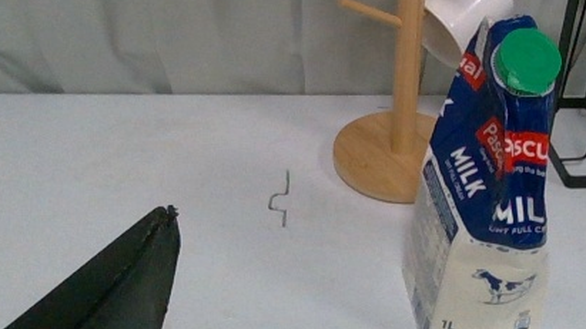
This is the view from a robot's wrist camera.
In this image, the depth of the green cap @ (x=526, y=59) is roughly 26.4 cm.
For the green cap @ (x=526, y=59), the width is 3.0 cm.
